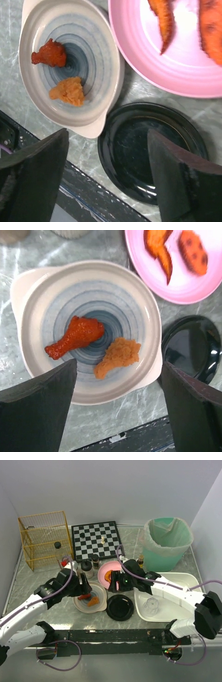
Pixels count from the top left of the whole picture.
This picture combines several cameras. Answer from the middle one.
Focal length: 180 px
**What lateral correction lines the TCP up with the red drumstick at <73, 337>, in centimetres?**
left by 5.6

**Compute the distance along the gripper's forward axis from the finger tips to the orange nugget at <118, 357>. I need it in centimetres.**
4.9

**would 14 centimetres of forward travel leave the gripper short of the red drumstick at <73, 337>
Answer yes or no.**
No.

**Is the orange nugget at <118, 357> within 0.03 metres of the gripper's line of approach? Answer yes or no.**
No.

